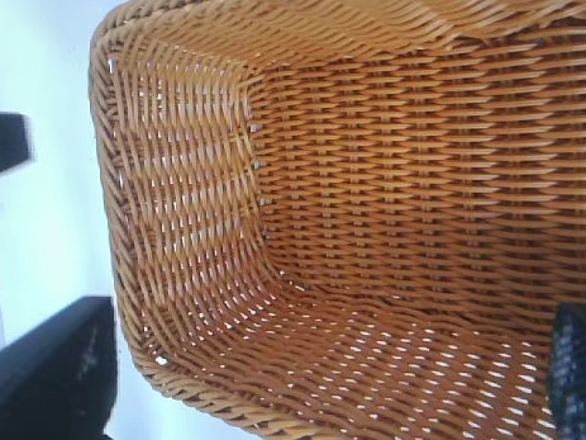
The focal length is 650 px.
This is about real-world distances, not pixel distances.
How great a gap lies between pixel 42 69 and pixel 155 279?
0.304 metres

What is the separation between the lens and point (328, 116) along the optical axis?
0.307 meters

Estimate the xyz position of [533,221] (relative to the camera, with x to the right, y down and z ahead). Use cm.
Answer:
(9.1, 0.1, 24.3)

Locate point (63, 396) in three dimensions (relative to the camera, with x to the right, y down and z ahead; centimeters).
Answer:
(-3.3, 2.5, 9.9)

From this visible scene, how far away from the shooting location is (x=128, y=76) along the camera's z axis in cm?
29.1

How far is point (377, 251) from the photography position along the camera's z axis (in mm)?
300

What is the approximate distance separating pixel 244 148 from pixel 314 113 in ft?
0.157

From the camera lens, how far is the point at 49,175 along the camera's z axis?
1.804ft

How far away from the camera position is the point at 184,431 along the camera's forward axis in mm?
470

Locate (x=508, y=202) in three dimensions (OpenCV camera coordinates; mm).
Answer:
(84, -7, 250)

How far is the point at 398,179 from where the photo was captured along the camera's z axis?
0.934 ft

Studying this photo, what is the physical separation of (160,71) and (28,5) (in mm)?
299

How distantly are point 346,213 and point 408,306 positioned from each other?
5.2 cm

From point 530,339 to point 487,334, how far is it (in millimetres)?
19

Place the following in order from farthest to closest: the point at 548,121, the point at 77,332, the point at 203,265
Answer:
the point at 203,265 > the point at 548,121 > the point at 77,332

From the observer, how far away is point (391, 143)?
0.284 metres

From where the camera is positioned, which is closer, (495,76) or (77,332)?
(77,332)

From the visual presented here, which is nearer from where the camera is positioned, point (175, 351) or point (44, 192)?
point (175, 351)

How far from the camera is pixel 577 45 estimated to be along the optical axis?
0.220 metres

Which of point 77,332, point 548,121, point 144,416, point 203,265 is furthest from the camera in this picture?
point 144,416

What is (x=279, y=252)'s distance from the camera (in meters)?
0.347

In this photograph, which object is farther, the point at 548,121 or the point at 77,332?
the point at 548,121

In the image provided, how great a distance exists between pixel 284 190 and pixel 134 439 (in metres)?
0.281
